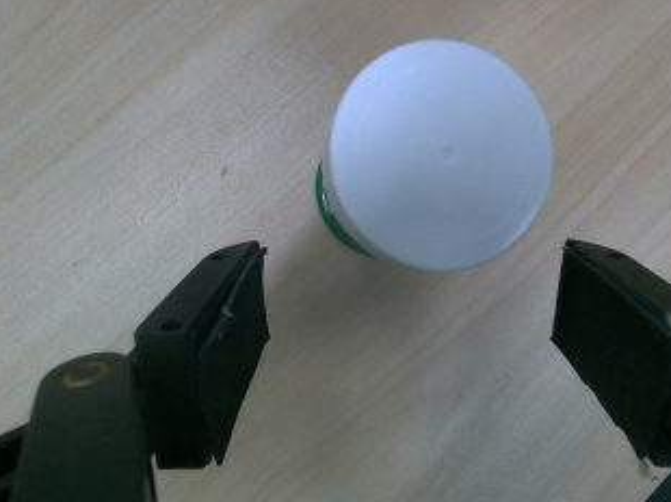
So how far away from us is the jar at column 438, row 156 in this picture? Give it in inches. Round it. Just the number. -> 3
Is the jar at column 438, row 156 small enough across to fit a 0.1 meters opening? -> Yes.
